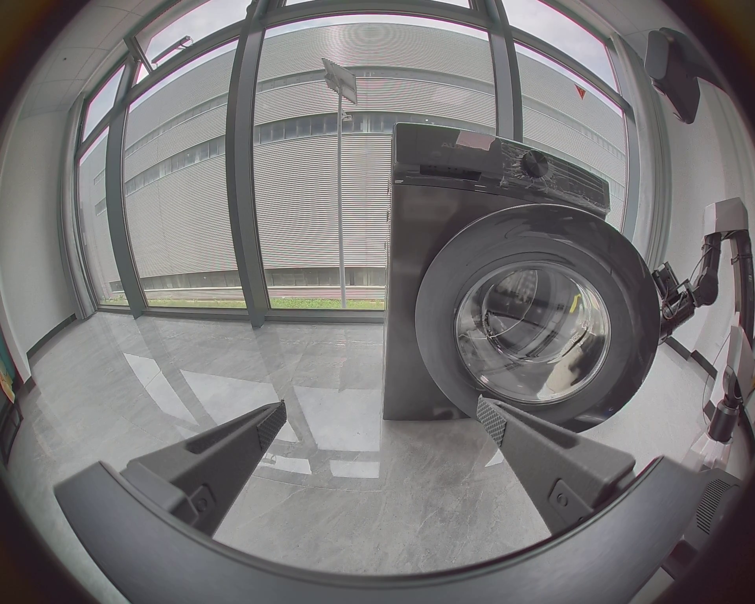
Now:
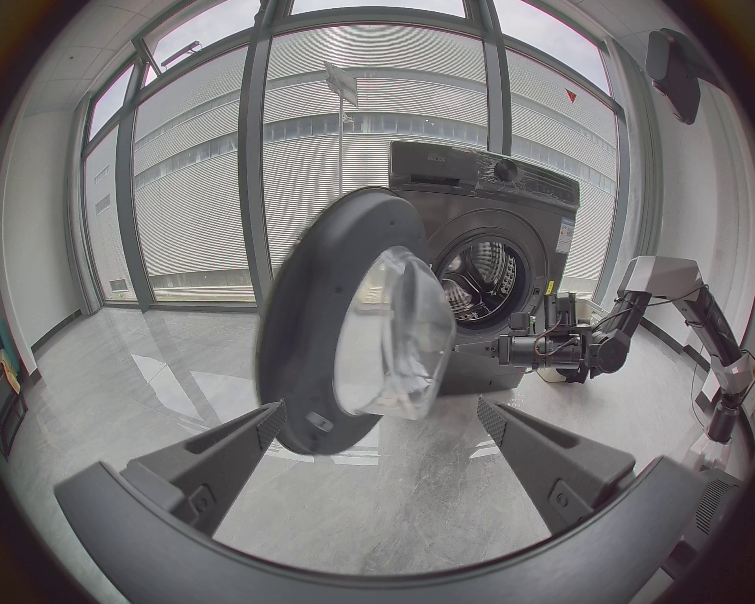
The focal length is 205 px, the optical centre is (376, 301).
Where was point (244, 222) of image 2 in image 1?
[233, 225]
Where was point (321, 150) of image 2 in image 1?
[319, 150]
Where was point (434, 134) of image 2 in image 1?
hidden
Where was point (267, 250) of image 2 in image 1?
[258, 254]
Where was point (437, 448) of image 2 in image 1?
[444, 482]
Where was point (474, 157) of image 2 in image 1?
[498, 147]
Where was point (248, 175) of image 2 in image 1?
[236, 173]
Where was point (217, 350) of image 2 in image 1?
[206, 364]
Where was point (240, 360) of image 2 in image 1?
[229, 375]
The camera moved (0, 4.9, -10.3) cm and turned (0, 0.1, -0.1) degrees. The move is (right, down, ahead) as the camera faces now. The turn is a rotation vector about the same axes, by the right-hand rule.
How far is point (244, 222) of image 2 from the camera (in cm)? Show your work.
Match in image 1: (233, 225)
Lens distortion: too large to triangulate
Estimated depth ≈ 104.5 cm
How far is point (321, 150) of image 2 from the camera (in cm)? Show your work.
Match in image 1: (319, 150)
Lens distortion: too large to triangulate
Estimated depth ≈ 101.5 cm
